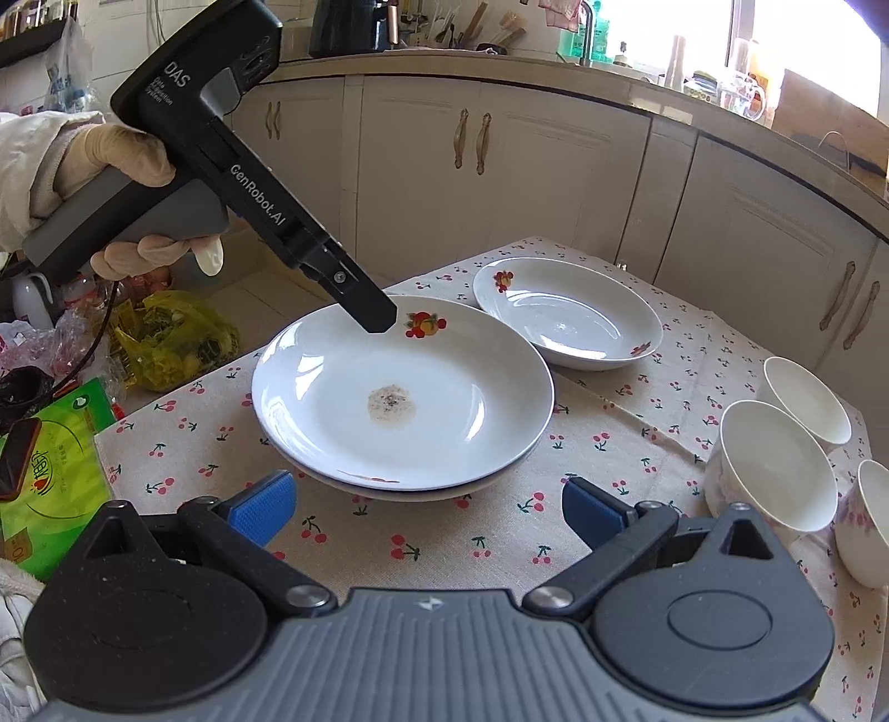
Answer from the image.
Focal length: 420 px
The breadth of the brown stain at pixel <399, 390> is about 3 centimeters.
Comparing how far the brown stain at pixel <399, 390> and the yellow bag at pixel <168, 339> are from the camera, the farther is the yellow bag.
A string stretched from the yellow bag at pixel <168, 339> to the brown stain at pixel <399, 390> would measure 100 centimeters.
